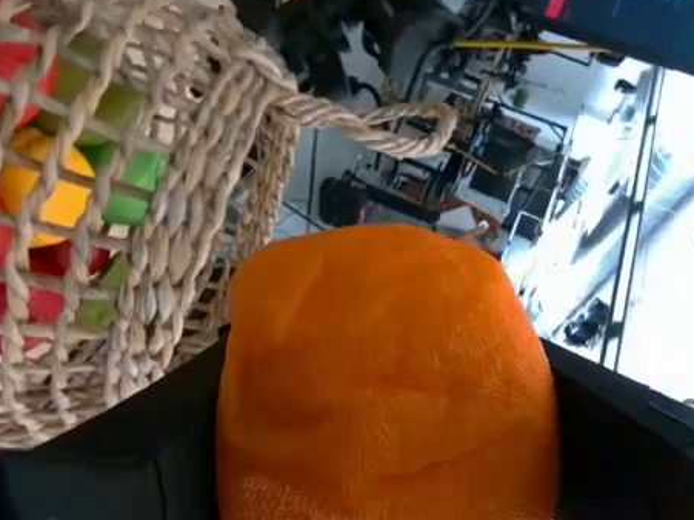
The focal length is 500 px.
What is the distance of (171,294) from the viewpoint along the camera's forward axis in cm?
23.2

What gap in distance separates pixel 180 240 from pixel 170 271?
1.5 centimetres

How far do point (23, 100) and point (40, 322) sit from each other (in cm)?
9.2

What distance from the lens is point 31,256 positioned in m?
0.208

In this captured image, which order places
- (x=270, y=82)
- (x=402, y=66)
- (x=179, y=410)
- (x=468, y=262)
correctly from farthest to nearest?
(x=402, y=66)
(x=270, y=82)
(x=468, y=262)
(x=179, y=410)

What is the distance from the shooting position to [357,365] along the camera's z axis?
0.077 m

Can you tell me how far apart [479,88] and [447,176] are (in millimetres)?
1046

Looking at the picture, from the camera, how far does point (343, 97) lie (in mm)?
461

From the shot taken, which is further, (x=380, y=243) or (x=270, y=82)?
(x=270, y=82)

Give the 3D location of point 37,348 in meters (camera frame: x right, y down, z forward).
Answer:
(-0.139, 0.040, 0.221)

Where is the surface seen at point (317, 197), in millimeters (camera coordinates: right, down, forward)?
(-249, -525, 4219)

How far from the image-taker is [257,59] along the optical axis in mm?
254

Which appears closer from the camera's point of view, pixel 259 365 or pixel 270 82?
pixel 259 365

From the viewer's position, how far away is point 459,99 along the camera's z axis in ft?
17.634

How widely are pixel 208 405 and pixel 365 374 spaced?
0.94 inches

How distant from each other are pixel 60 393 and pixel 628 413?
0.834 feet

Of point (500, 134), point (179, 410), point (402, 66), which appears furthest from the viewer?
point (500, 134)

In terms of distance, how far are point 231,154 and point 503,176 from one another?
16.557ft

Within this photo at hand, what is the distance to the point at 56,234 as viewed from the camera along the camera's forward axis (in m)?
0.199

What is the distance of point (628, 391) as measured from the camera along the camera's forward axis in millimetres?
75

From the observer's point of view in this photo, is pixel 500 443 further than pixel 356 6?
No

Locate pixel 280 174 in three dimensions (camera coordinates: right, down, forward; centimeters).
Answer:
(-5.9, -7.5, 44.0)

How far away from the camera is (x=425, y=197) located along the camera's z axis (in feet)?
17.246
